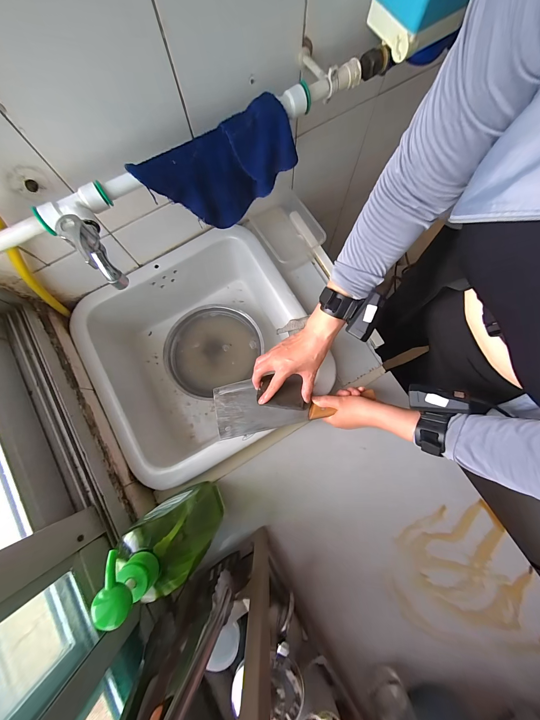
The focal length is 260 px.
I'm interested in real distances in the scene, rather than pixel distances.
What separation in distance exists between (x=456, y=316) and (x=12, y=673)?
33.05 inches

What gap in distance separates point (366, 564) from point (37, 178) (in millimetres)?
799

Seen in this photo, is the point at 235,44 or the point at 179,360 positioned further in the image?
the point at 179,360

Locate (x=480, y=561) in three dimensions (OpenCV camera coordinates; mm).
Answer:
(387, 371, 482)

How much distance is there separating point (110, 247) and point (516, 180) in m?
0.606

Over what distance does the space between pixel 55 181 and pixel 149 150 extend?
13.6 cm

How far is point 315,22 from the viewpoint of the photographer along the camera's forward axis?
39.4 centimetres

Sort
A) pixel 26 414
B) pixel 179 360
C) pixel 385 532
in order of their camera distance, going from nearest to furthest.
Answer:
pixel 26 414 < pixel 385 532 < pixel 179 360

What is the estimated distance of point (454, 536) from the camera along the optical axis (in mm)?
485

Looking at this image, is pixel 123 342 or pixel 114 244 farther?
pixel 123 342

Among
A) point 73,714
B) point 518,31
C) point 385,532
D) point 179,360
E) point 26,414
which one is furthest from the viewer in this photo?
point 179,360

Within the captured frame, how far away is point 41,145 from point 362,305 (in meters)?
0.463

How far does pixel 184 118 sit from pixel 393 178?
12.05 inches

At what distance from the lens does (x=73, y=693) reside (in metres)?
0.254

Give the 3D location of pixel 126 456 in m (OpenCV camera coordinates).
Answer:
(-0.274, 0.184, 0.500)

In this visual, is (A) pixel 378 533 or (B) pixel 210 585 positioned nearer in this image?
(B) pixel 210 585

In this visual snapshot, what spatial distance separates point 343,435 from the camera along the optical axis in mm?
536

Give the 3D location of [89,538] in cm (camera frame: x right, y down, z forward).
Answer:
(-25.5, 25.2, 37.0)

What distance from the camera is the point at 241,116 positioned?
36.2cm

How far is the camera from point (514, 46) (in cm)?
15.1

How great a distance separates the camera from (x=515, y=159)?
180 millimetres

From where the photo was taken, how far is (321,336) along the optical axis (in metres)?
0.426

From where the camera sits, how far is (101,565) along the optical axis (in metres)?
0.358
